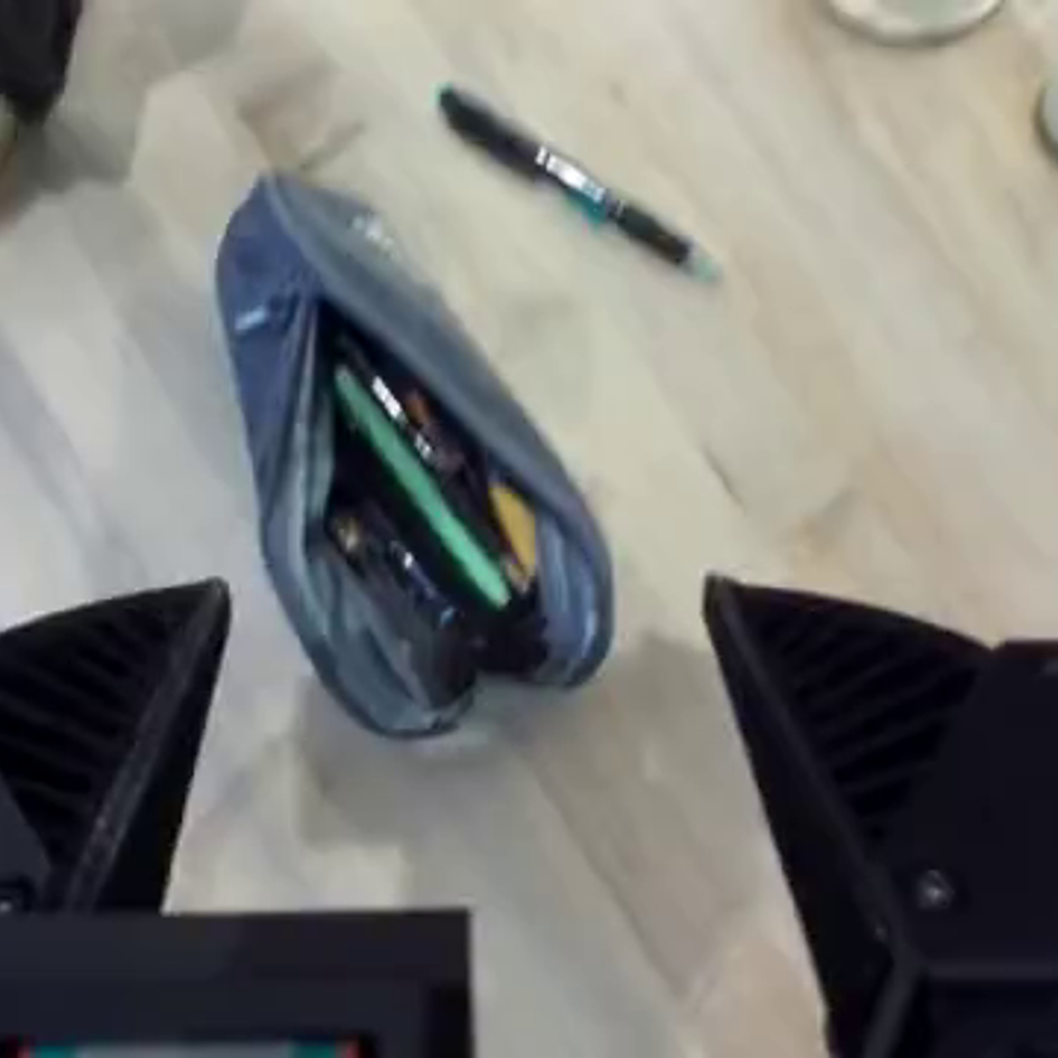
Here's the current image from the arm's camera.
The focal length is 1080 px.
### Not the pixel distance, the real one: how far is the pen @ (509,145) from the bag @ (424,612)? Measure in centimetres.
about 20.6 centimetres

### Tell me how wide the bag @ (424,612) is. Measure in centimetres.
about 9.7 centimetres

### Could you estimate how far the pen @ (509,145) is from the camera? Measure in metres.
about 0.463 metres

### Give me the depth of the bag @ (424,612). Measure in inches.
about 16.4 inches

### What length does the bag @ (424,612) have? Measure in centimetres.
about 20.6 centimetres

